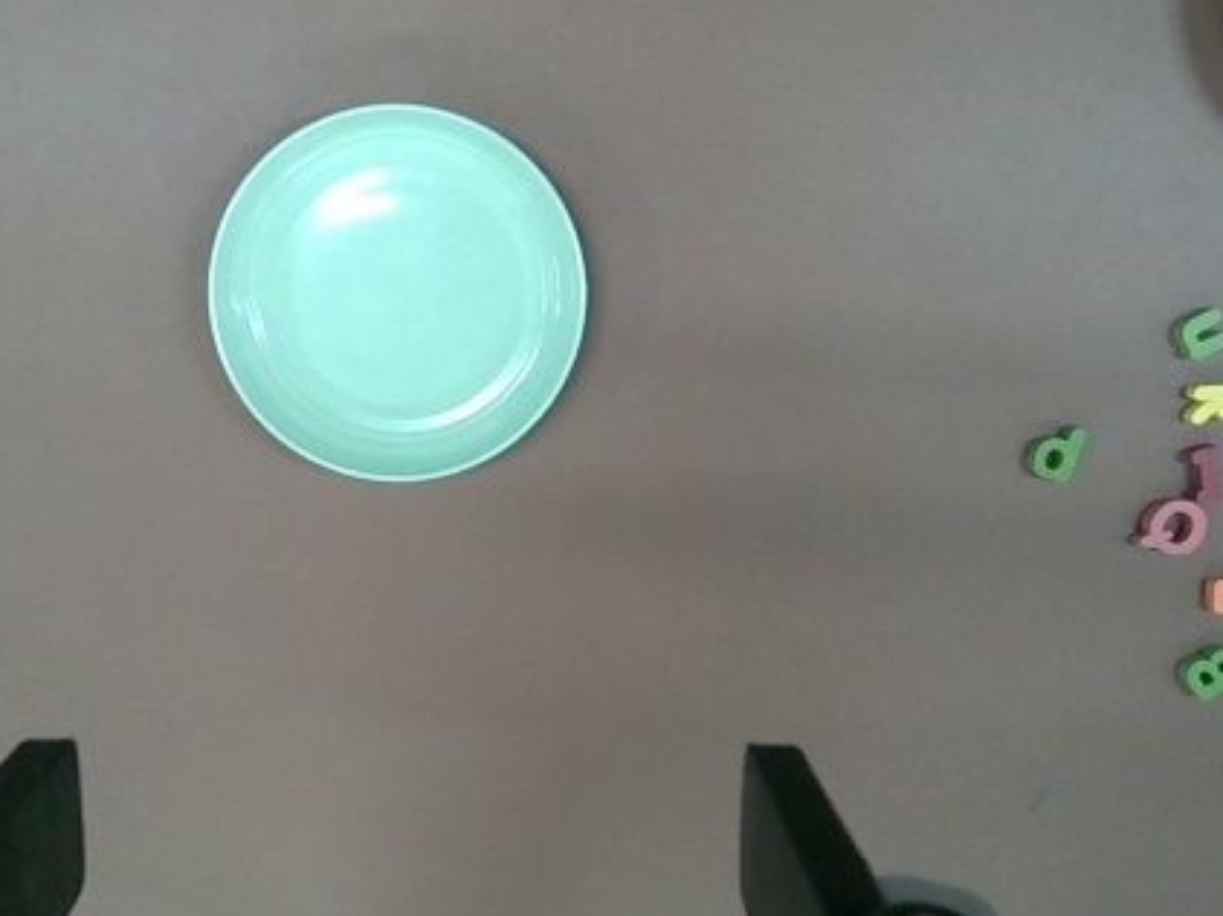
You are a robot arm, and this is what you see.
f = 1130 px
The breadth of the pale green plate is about 0.202 m.
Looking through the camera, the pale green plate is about 0.617 m away.
